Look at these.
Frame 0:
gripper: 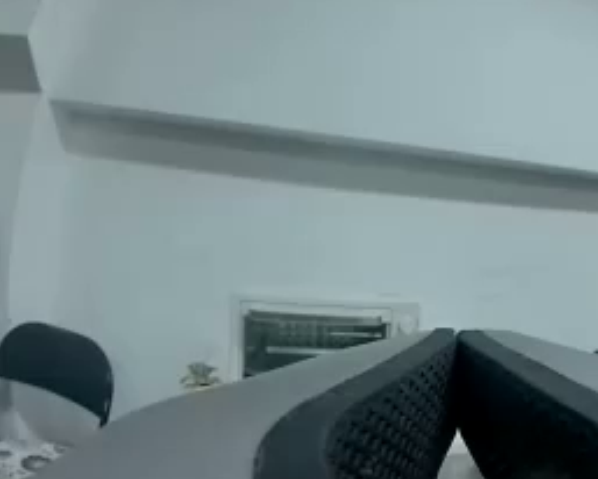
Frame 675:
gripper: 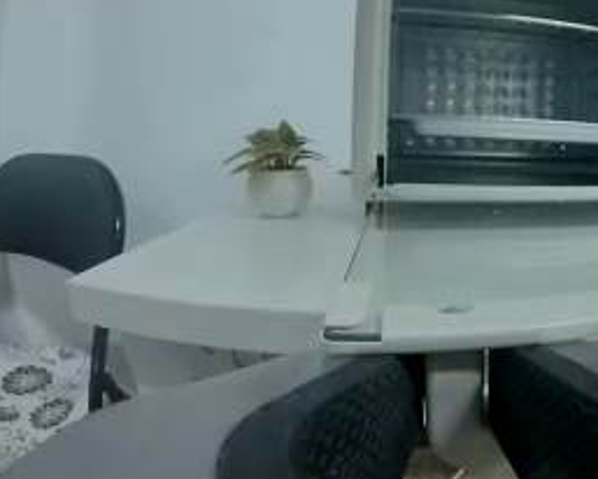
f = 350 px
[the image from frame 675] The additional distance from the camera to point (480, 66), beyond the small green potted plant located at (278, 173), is 10.5 cm.
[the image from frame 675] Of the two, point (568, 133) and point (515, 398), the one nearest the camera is point (515, 398).
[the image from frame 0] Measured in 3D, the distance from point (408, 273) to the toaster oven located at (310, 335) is 55.2 cm.
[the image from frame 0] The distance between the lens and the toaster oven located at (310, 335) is 83.6 cm.
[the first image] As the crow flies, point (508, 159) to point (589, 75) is 61.7 cm.
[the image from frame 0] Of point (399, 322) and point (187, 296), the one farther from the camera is point (187, 296).
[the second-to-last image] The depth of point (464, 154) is 108.9 cm.
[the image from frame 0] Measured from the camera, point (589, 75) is 101.3 cm away.
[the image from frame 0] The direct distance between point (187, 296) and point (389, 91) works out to 98.2 cm.
